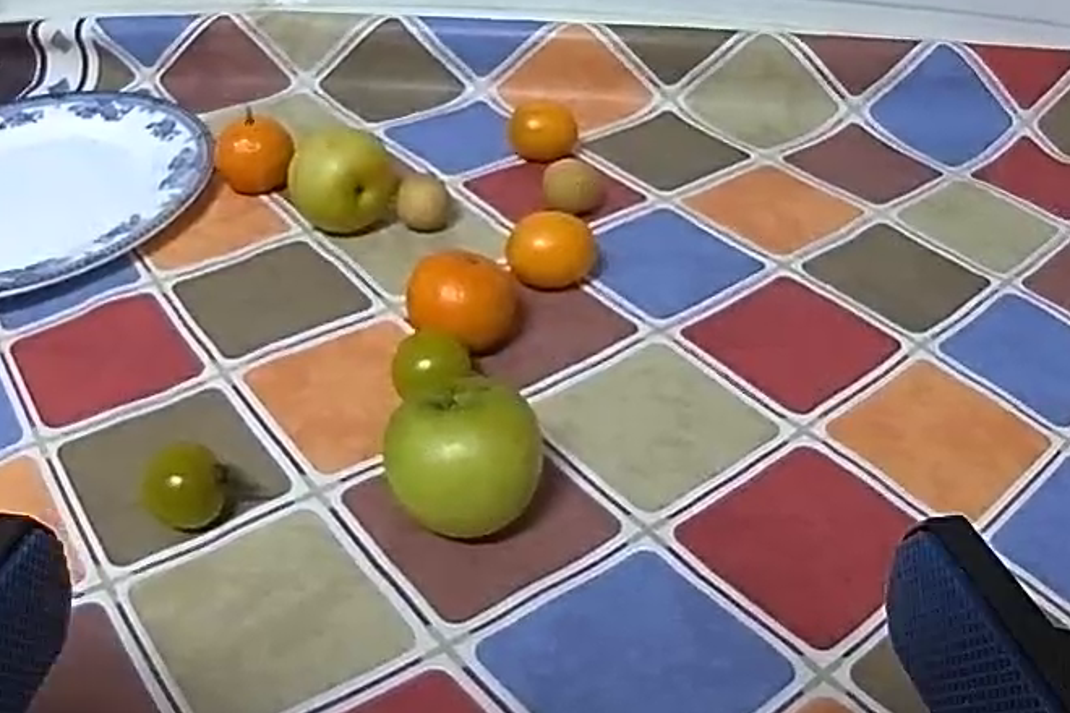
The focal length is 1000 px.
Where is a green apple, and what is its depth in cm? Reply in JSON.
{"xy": [459, 451], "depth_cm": 29.1}
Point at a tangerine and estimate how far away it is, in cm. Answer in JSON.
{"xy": [467, 297], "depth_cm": 37.7}
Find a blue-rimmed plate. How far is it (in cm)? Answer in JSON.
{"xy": [26, 195], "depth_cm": 50.0}
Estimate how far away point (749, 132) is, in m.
0.55
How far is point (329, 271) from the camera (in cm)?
44.1
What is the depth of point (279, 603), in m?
0.29
